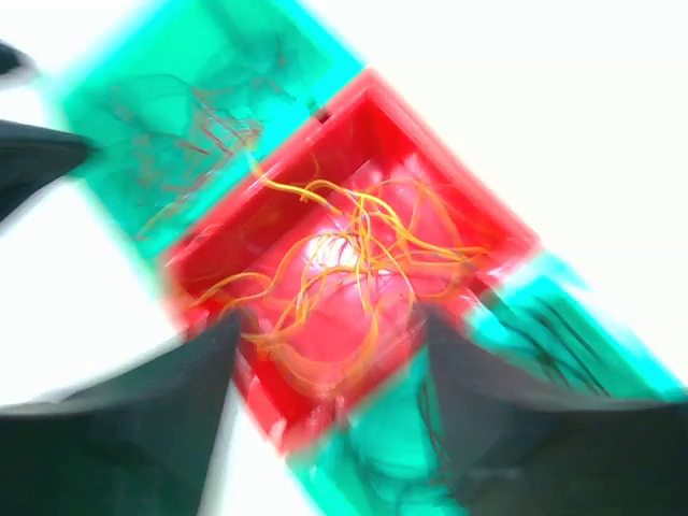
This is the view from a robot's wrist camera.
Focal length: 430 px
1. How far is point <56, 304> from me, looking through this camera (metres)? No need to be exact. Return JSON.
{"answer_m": 0.34}
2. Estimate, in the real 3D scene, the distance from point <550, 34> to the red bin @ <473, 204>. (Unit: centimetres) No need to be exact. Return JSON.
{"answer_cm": 17}
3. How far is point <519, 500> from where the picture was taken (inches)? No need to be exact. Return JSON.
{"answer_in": 3}
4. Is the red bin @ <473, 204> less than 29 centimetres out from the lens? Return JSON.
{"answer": true}
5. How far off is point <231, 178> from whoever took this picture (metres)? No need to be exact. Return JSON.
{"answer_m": 0.24}
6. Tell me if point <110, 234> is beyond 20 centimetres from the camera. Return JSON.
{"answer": true}
